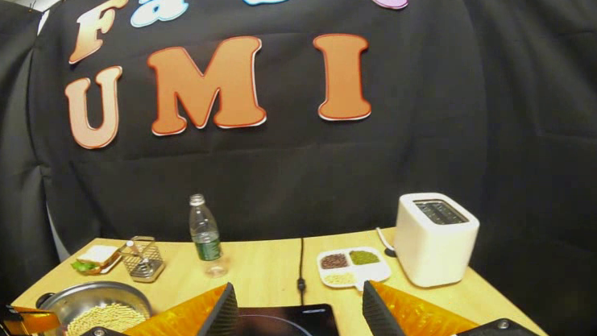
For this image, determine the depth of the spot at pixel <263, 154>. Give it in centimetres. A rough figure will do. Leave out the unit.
78
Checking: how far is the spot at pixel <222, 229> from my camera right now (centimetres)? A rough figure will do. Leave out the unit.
82
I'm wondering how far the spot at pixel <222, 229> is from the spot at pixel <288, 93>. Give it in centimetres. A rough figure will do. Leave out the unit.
54
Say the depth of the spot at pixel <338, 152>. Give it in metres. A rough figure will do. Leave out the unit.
0.79
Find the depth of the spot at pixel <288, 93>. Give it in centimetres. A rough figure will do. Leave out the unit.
74
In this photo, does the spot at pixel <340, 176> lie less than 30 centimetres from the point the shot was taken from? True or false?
false
